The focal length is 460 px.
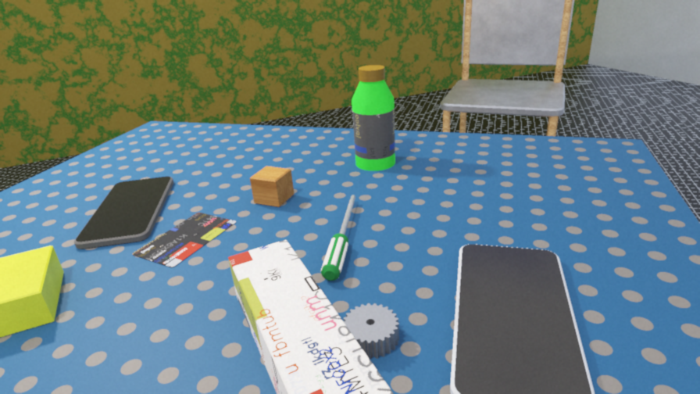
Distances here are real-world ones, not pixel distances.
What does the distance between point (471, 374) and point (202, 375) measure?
6.55 inches

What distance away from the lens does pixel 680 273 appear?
1.148 ft

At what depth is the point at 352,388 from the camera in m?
0.227

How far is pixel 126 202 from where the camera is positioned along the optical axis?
506mm

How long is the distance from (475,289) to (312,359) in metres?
0.145

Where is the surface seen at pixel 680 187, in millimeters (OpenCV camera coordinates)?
(1435, -42, 1990)

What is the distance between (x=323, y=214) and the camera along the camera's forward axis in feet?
1.538

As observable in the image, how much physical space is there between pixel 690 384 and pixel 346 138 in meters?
0.491

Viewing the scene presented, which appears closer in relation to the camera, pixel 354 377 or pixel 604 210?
pixel 354 377

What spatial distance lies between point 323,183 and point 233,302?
8.46 inches

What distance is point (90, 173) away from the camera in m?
0.612

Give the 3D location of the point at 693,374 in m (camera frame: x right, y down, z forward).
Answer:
(0.201, 0.104, 0.268)

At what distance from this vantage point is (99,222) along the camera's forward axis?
0.467 meters

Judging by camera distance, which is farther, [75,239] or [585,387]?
[75,239]

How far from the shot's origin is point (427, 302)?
33.8 cm

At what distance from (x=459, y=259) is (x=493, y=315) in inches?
2.72

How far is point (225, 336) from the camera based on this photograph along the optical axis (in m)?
0.321

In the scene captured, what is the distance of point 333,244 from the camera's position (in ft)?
1.280

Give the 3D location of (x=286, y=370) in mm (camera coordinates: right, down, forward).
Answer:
(-33, 91, 240)

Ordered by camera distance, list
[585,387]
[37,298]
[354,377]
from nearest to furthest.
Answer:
[354,377]
[585,387]
[37,298]

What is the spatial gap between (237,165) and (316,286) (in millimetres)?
342

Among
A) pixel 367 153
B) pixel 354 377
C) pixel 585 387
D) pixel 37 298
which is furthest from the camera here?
pixel 367 153

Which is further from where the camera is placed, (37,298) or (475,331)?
(37,298)
